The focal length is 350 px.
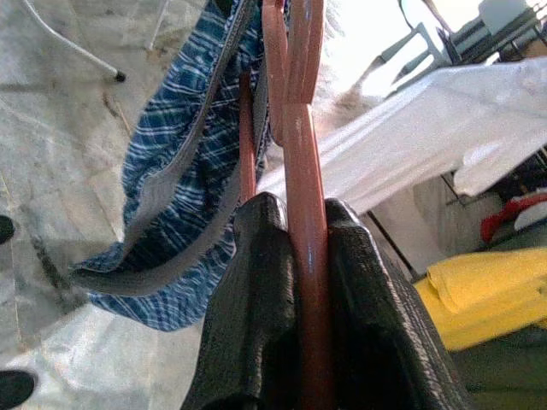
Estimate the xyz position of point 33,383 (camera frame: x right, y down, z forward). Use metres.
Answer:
(-0.451, 0.350, 0.648)

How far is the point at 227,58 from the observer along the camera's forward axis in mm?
163

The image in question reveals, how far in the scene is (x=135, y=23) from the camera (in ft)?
3.658

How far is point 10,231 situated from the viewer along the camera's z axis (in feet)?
2.335

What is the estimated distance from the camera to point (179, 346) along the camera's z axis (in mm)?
799

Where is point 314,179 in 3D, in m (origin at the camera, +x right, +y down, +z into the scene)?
(0.009, -0.004, 0.078)

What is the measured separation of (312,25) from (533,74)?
0.642 metres

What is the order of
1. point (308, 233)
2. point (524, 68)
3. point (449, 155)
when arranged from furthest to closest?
point (449, 155) > point (524, 68) > point (308, 233)

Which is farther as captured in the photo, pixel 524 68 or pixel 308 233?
pixel 524 68

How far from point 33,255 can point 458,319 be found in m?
0.883

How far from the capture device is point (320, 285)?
6.7cm

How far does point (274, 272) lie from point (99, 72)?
3.590 feet

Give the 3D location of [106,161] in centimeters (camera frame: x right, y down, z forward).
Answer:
(-42.6, -9.6, 88.1)

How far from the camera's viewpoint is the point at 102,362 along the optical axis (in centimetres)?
71.2

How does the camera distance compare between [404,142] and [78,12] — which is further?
[78,12]

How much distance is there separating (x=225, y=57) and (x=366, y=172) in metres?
0.590

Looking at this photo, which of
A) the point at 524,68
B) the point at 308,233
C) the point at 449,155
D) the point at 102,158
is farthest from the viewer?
the point at 102,158

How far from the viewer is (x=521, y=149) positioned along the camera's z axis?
27.00 inches

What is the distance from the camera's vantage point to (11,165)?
772 millimetres

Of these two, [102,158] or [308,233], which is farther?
[102,158]

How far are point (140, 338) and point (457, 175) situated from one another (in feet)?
2.614

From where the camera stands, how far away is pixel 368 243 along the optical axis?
69 mm

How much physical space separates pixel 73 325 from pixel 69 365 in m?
0.076
